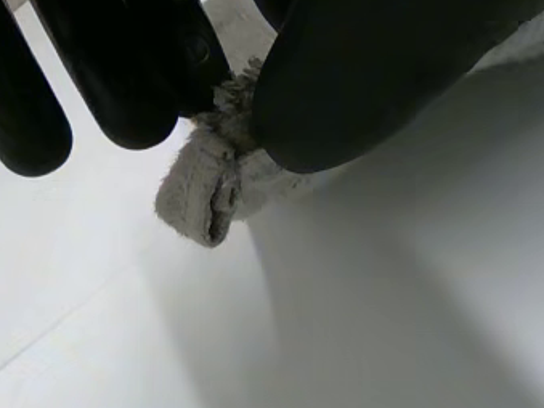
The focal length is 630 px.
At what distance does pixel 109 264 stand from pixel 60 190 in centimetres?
10.2

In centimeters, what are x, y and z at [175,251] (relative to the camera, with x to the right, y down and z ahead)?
(-5.0, 2.4, 32.5)

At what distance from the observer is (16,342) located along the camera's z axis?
35.9cm

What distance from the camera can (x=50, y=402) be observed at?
316 mm

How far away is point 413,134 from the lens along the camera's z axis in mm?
280

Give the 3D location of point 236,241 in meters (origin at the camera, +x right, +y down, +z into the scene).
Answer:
(-0.017, 0.018, 0.303)

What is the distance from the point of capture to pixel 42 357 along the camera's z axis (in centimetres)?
33.9

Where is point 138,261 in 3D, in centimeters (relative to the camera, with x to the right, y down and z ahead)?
(-7.2, 3.0, 33.7)

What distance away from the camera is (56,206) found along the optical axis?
0.42 m

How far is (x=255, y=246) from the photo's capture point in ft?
0.97

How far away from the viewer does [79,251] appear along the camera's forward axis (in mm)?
372

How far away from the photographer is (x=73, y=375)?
318 millimetres

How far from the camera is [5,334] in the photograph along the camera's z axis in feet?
1.21
